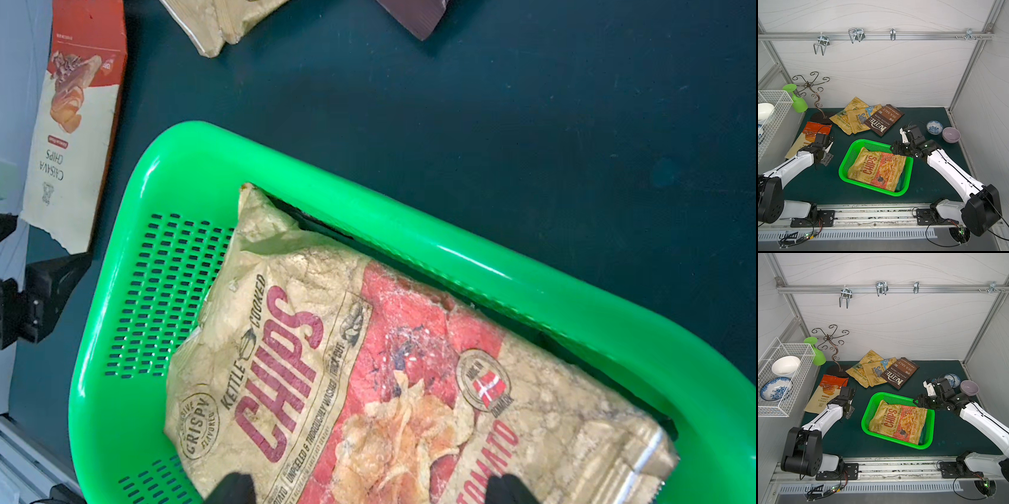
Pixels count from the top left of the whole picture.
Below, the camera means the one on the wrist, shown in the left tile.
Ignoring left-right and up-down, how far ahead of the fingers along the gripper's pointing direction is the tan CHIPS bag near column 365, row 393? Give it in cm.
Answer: Roughly 11.6 cm ahead of the tips.
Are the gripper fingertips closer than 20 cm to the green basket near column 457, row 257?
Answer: yep
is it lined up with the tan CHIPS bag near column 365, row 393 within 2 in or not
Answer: nope
